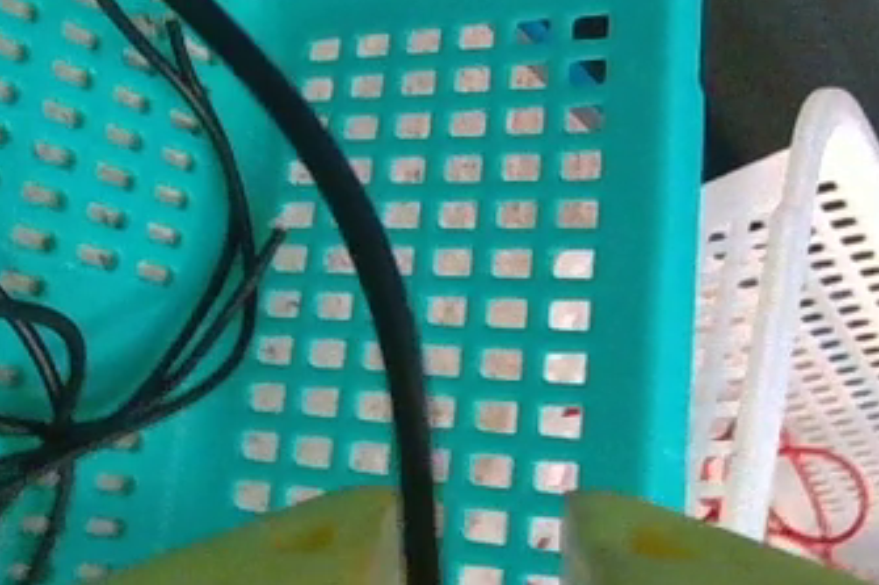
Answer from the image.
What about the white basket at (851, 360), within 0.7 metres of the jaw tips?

Yep.

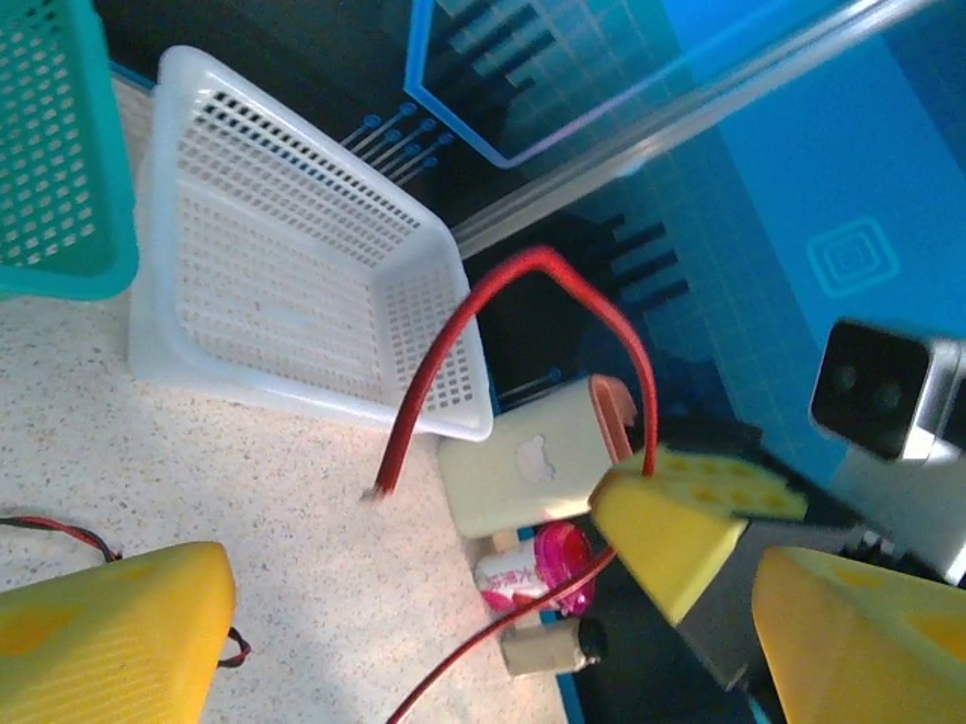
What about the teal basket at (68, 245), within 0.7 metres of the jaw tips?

Yep.

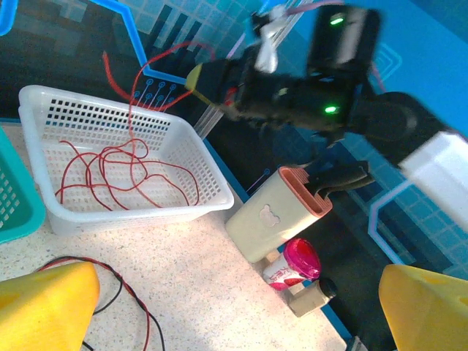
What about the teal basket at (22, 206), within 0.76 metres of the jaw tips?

Yep.

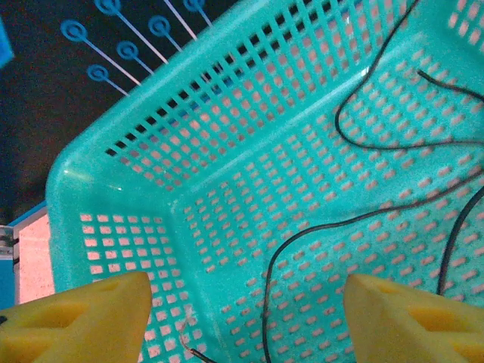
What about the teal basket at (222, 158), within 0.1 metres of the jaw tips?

Nope.

